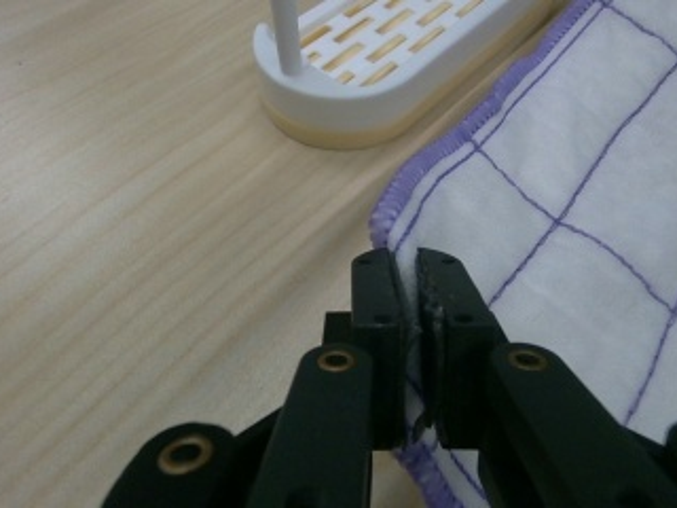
Question: Please tell me whether point <521, 318> or point <419, 428> is farther from the camera.
Answer: Point <521, 318>.

Question: Could you estimate how far point <293, 41> is from the camera, in cm?
Answer: 14.5 cm.

Question: From where this photo was taken, how far away is point <47, 263>, in cm?
Answer: 15.0 cm.

Question: the depth at point <242, 267>, in cm?
Answer: 14.6 cm.

Question: depth from camera for point <290, 246>
I need it in cm.
Answer: 15.0 cm.

Question: Depth of point <307, 85> from the viewer, in cm?
Answer: 15.2 cm.

Question: How far is point <242, 267> away from point <47, 263>, in cm?
Answer: 6.3 cm.

